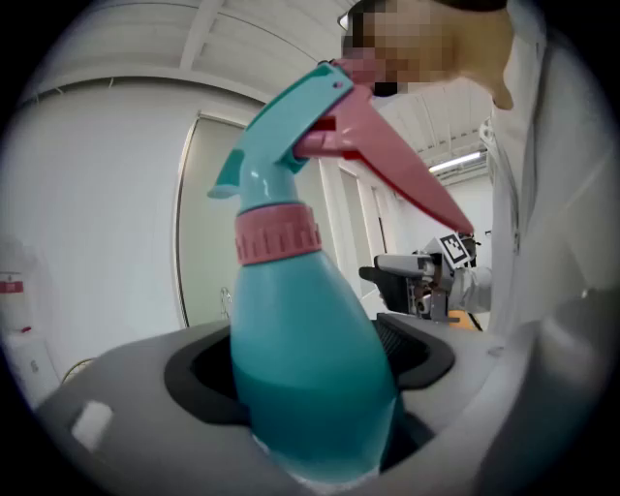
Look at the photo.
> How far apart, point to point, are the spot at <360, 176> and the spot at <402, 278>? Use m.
2.71 meters
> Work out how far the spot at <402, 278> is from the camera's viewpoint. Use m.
0.24 meters
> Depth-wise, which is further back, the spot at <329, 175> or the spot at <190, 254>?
The spot at <329, 175>
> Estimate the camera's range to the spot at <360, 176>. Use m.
2.46 meters
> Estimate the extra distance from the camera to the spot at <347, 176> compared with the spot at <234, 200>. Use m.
1.26 meters
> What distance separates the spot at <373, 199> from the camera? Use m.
2.47 meters
